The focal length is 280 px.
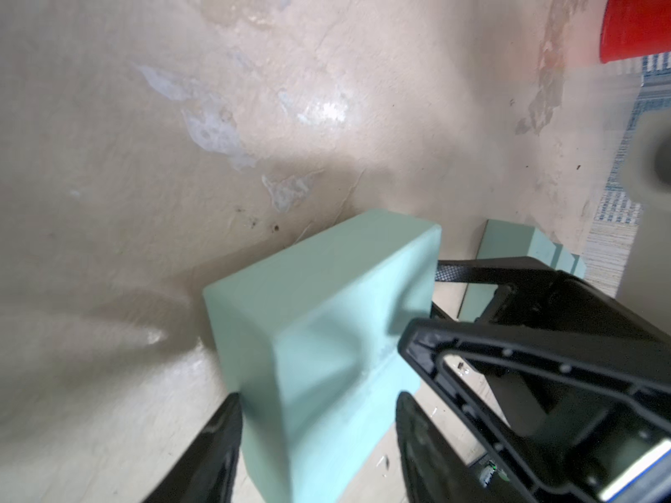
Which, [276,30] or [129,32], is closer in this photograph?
[129,32]

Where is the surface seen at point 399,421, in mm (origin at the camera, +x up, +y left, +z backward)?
(-54, -21, -98)

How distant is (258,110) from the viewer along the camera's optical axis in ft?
0.316

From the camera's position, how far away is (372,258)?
0.097 meters

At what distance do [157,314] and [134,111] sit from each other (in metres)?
0.057

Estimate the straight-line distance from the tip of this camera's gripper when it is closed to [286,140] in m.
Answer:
0.090

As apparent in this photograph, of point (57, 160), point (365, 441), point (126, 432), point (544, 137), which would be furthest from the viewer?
point (544, 137)

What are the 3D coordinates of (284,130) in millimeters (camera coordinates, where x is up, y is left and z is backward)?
(43, 20, -104)

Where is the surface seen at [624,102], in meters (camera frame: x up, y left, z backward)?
(0.252, -0.517, -0.527)

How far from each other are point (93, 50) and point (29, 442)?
0.100 meters

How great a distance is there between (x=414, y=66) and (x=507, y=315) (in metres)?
0.129

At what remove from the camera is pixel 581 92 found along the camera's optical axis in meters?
0.343

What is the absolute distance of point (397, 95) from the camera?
0.462 ft

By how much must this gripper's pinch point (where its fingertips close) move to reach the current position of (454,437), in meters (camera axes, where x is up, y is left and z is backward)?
(-0.152, -0.141, -0.240)

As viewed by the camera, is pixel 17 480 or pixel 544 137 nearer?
pixel 17 480

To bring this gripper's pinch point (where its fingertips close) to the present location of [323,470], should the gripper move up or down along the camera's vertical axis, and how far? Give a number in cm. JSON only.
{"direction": "down", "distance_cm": 2.4}

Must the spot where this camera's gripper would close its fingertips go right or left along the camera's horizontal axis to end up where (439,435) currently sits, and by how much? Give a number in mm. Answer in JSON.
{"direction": "right", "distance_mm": 32}

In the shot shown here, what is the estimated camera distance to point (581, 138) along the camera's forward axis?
1.285 feet

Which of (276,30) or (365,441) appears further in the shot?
(365,441)

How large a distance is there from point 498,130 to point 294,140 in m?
0.189

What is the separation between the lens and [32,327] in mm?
69

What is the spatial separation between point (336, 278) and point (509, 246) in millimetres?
205

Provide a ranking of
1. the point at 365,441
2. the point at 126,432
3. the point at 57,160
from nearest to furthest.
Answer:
the point at 57,160, the point at 126,432, the point at 365,441

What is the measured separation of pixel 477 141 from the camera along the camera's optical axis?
20.5cm

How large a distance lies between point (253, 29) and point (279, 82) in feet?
0.053

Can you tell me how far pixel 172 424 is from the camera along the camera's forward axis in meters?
0.101

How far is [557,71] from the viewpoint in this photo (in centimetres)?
27.7
